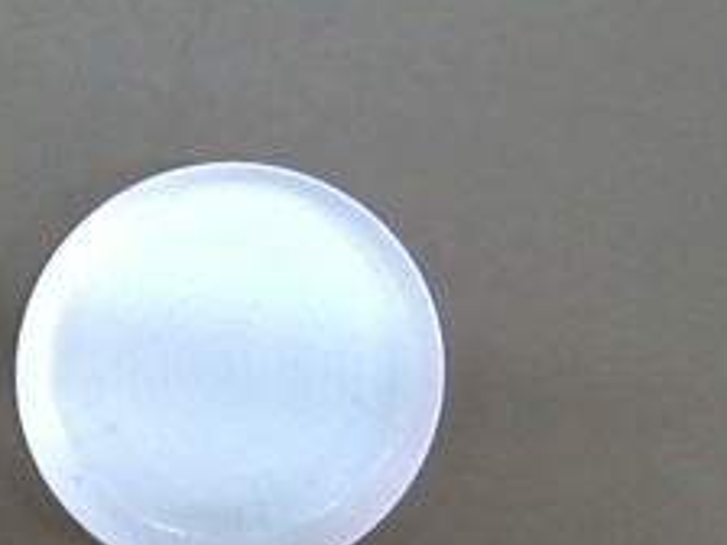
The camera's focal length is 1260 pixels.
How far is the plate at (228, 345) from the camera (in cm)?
54.7
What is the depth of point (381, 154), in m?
0.552
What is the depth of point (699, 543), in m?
0.584
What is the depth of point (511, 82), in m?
0.551
